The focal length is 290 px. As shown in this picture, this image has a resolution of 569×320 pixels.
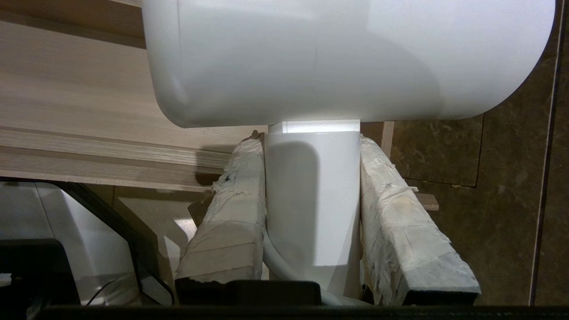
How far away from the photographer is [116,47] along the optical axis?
1.411 feet

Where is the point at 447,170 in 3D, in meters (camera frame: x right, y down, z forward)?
(0.257, 0.014, 0.453)

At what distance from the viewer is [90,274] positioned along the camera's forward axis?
45.4 cm

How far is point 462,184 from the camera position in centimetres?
42.5

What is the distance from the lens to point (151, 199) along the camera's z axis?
59.9 centimetres

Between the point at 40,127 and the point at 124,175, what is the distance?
0.263 meters

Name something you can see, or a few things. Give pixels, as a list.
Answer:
- hair dryer (337,57)

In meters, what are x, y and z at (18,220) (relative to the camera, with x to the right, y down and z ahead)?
(-0.407, 0.089, 0.433)

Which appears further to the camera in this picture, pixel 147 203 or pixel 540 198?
pixel 147 203

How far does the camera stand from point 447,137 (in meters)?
0.459

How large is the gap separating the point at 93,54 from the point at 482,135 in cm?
57.7

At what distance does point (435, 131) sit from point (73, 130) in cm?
57.4

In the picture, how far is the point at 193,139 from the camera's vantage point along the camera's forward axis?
0.471 m

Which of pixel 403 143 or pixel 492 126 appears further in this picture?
pixel 403 143

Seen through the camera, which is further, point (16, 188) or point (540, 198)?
point (16, 188)

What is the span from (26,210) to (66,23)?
11.23 inches

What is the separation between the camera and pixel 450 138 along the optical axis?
1.485 ft

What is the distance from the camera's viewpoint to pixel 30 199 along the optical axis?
17.04 inches
